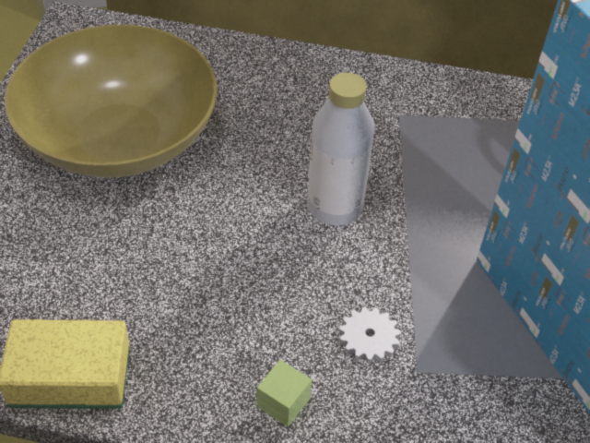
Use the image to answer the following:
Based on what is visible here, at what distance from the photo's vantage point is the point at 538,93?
0.640 m

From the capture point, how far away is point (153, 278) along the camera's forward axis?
0.780m

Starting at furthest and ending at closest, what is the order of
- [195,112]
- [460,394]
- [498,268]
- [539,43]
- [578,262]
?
1. [539,43]
2. [195,112]
3. [498,268]
4. [460,394]
5. [578,262]

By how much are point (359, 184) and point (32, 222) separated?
29.9cm

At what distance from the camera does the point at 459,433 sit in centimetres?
69.5

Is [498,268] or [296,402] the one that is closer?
[296,402]

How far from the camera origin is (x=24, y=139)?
0.799 meters

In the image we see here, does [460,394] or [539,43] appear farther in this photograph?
[539,43]

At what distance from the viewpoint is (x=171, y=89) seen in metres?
0.913

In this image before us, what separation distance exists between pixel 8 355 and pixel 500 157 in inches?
19.74

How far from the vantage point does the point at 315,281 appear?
78.4 cm

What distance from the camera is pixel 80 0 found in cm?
218.7

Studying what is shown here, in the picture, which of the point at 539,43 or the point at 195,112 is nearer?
the point at 195,112

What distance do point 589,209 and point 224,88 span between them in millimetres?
443

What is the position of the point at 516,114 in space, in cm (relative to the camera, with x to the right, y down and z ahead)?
(23.2, -11.1, 93.3)

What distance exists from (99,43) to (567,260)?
0.518 m

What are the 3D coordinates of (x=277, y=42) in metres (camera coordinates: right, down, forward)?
(-0.020, -0.199, 0.994)

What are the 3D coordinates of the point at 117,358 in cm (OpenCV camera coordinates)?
(-13.6, 10.5, 68.2)

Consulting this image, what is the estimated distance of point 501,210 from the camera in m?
0.738

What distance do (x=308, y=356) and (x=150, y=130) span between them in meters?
0.299

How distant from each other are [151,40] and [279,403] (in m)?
0.424

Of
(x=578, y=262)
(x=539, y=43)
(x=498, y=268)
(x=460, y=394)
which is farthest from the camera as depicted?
(x=539, y=43)

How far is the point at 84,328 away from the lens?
0.698 m
